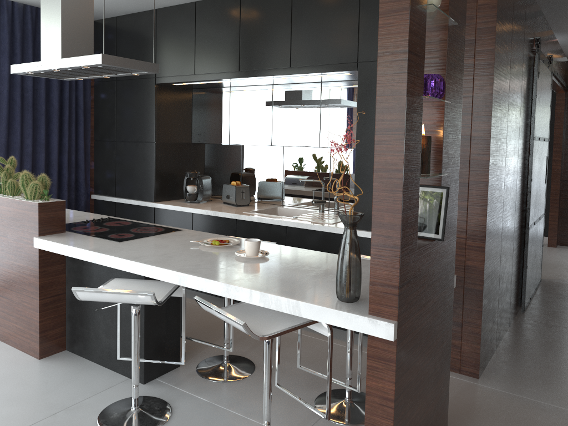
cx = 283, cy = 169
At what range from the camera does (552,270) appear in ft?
17.8

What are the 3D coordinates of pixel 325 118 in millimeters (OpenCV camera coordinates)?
(345, -420, 4093)

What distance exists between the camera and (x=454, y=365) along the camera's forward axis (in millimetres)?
2956

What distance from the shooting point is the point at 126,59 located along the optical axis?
10.0 ft

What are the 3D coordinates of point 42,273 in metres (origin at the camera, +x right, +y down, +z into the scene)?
(-1.46, 0.63, 2.98)

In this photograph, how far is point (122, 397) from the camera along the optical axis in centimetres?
258

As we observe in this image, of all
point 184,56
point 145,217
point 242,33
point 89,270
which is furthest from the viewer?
point 145,217

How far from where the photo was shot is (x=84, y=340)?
3.02m

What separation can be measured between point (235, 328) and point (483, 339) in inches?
65.9

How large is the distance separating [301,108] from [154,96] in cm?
140

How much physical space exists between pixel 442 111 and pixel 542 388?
1.86 meters

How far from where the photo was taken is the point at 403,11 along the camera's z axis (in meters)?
1.64

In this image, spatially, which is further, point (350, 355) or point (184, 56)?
point (184, 56)

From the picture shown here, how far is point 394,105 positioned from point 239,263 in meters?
1.18

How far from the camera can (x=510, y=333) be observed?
3.59m

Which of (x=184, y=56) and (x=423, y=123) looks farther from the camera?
(x=184, y=56)

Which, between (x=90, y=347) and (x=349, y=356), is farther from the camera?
(x=90, y=347)

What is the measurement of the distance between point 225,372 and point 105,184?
9.23 ft

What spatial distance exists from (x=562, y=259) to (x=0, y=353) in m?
5.96

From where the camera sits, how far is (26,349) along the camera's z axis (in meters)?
3.06

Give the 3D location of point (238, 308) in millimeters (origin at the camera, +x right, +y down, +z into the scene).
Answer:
(-201, 609, 2148)

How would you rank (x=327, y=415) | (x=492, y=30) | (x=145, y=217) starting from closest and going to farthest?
(x=327, y=415), (x=492, y=30), (x=145, y=217)

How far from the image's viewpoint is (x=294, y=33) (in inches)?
144
